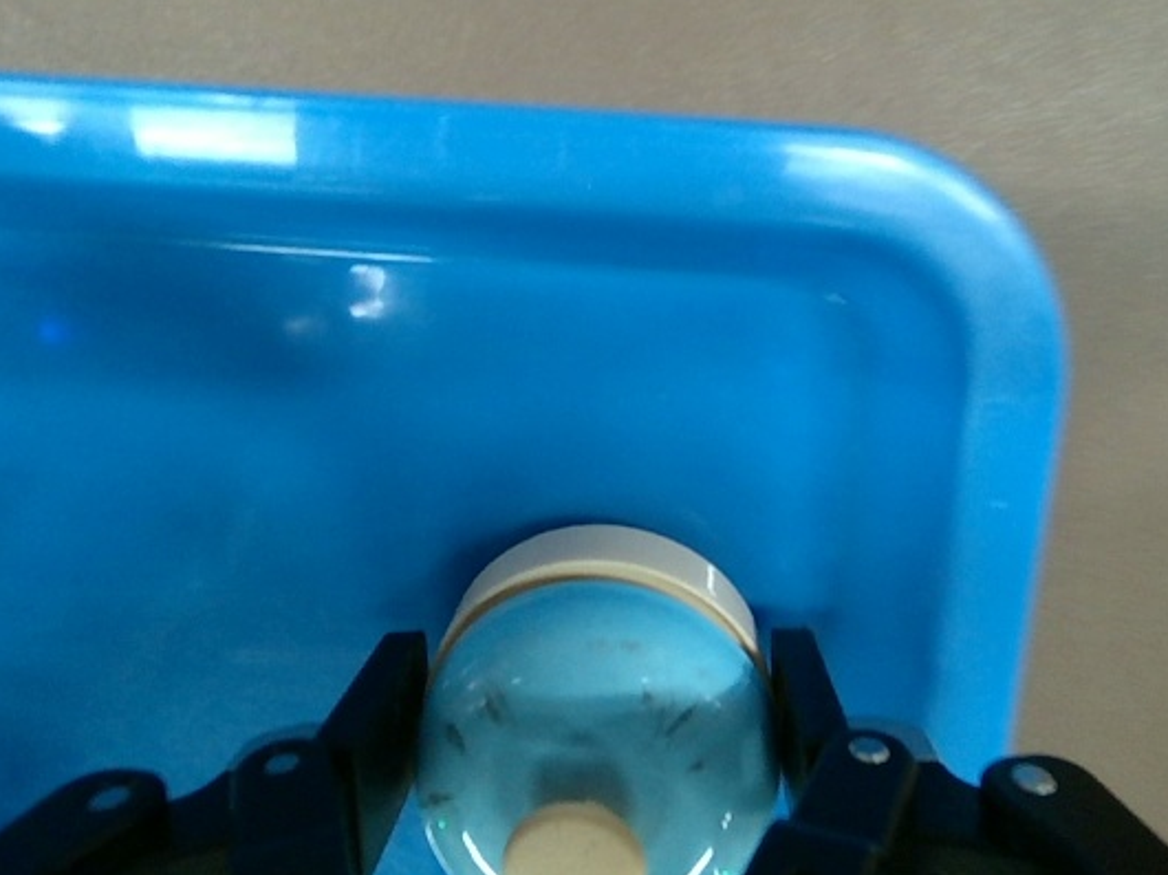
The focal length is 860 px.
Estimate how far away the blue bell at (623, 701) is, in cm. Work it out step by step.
True size ~ 5.3 cm
Endpoints: (426, 701), (770, 701)
Apparent size = 770 - 426 = 344 px
Depth = focal length * true size / apparent size = 860 * 5.3 / 344 = 13.2 cm
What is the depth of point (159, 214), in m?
0.14
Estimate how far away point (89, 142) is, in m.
0.12
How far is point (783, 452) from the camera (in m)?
0.15
